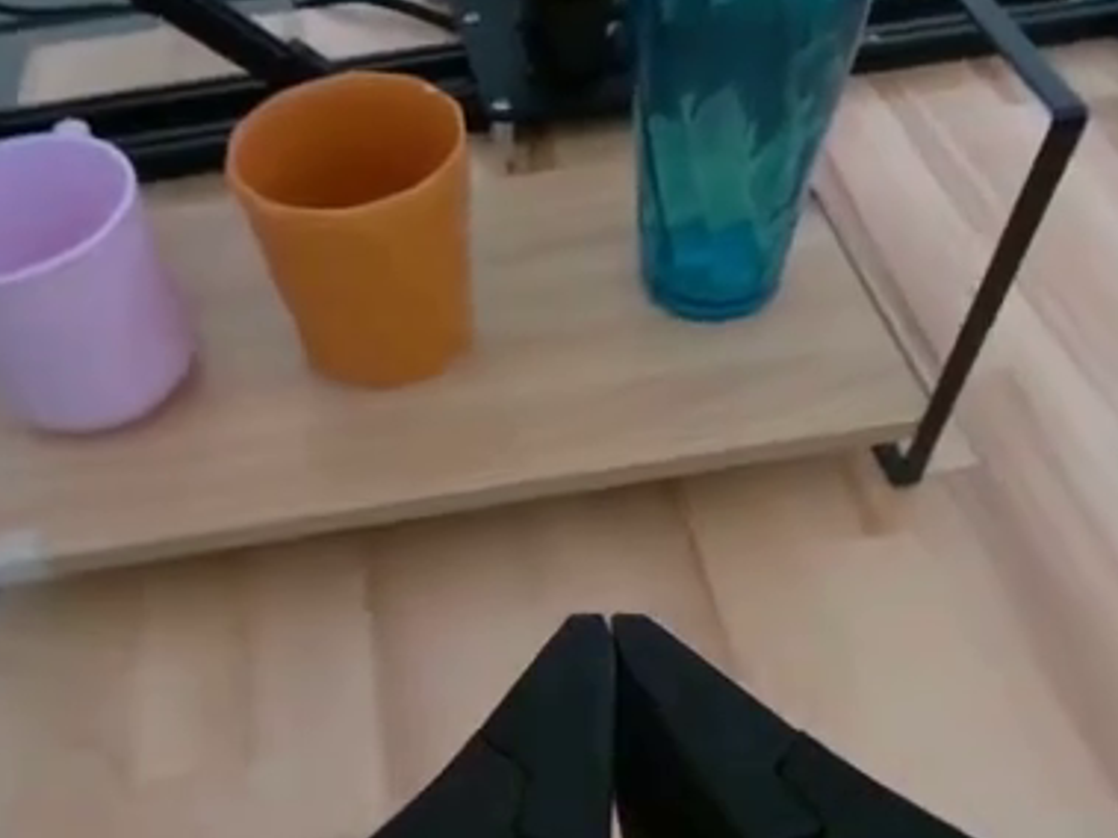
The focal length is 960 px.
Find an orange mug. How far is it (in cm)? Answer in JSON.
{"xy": [355, 222], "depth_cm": 32.8}
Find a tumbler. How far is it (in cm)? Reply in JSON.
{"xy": [730, 113], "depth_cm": 33.4}
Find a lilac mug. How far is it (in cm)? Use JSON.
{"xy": [36, 275], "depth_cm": 32.6}
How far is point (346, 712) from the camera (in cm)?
36.4
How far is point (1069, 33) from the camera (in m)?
0.626
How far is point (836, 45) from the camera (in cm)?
31.7
